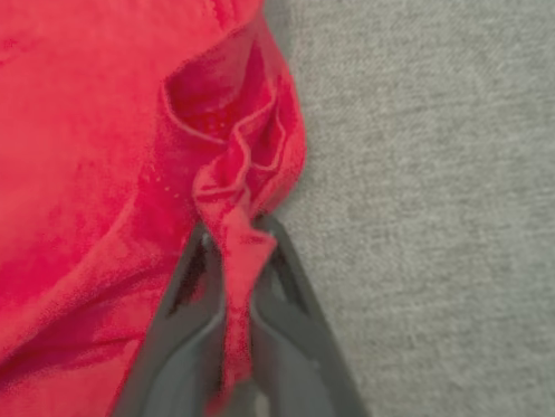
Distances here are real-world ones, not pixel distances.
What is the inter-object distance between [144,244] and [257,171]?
25mm

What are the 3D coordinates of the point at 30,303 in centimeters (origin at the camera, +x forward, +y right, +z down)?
(10.3, -4.8, 1.8)

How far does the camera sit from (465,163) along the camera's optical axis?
0.355ft

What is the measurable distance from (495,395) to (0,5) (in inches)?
5.35

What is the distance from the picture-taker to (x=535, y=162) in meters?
0.107

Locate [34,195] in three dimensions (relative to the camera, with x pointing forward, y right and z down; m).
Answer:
(0.109, -0.050, -0.003)

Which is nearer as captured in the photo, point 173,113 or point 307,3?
point 173,113

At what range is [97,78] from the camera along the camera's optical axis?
0.119 meters

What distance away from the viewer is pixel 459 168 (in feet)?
0.354

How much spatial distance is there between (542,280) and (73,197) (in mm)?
88

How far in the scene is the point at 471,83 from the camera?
114mm

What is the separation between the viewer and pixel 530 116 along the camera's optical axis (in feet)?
0.361

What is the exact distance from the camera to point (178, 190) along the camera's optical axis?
0.340 feet

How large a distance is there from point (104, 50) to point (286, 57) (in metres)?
0.041

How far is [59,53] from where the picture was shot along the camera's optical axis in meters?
0.122

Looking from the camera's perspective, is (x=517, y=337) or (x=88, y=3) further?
(x=88, y=3)

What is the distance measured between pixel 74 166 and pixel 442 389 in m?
0.081

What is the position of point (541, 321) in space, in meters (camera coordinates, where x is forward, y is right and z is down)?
(0.097, 0.043, 0.019)

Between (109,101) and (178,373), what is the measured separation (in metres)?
0.069

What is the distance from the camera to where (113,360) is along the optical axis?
0.099 metres
